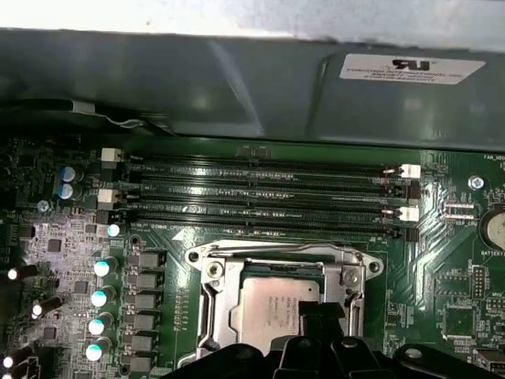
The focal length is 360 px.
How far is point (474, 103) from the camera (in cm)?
10.9
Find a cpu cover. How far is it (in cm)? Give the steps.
Pixel: (220, 301)
Opposite edges: (201, 300), (365, 287)
Size in pixels = sqrt((365 - 201)^2 + (300 - 287)^2) = 165 px
Actual size: about 8.3 cm
Distance = focal length * actual size / size in pixels = 360 * 8.3 / 165 = 18.1 cm
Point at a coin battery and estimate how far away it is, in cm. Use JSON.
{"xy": [502, 231], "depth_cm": 18.4}
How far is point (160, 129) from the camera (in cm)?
19.5
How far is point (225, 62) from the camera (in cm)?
9.1
